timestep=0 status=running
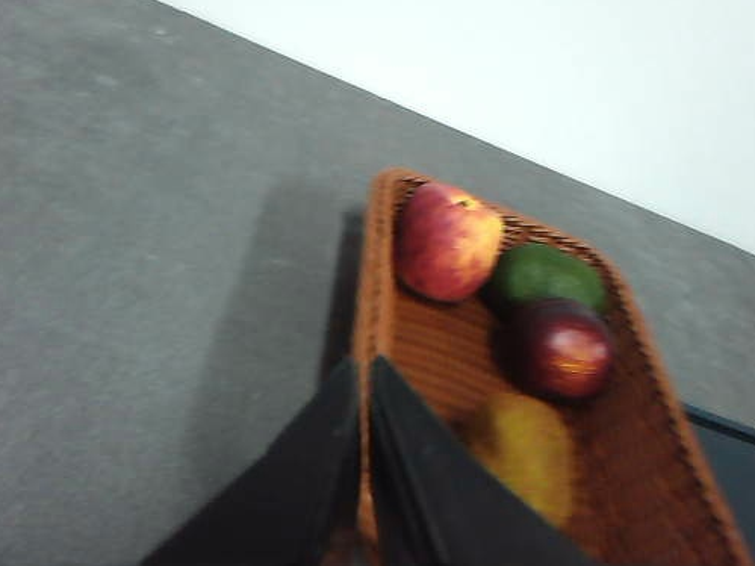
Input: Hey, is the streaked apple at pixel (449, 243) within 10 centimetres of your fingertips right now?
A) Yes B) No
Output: B
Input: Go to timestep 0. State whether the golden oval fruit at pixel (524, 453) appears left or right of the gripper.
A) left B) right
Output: B
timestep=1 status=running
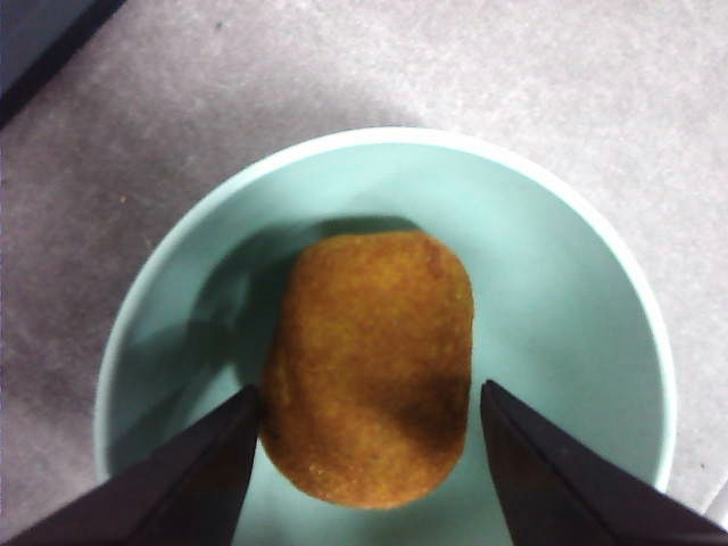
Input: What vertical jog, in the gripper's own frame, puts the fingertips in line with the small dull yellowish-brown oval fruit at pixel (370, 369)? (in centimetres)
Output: up 1.2 centimetres
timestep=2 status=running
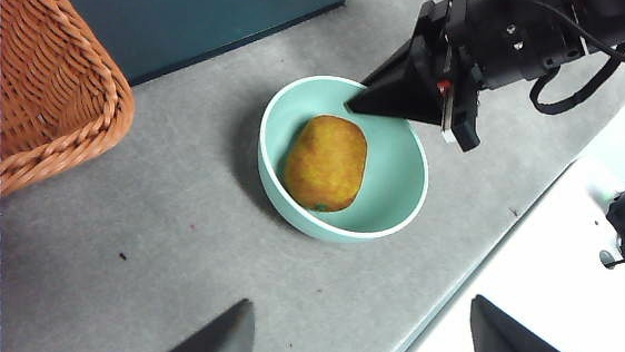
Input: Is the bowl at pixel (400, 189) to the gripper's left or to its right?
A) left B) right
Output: B
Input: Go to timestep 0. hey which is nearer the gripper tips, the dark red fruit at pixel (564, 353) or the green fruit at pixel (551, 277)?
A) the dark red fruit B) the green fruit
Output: A
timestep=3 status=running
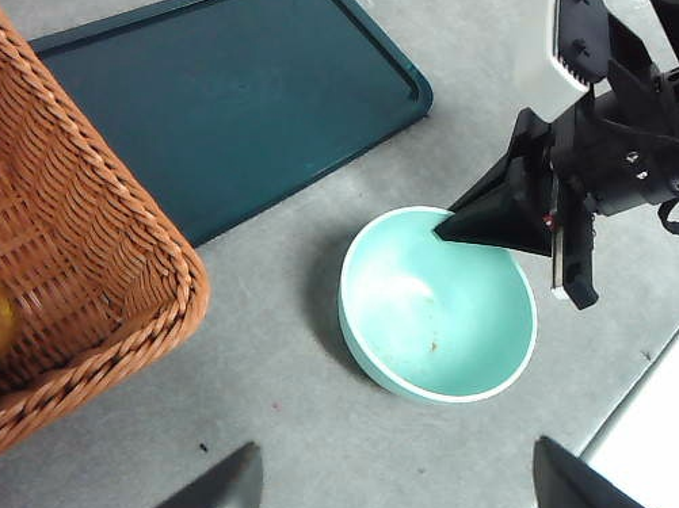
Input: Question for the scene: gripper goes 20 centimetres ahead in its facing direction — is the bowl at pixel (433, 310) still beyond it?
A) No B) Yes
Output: B
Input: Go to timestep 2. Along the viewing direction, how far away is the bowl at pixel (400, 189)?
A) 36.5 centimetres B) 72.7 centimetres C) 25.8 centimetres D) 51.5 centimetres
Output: A
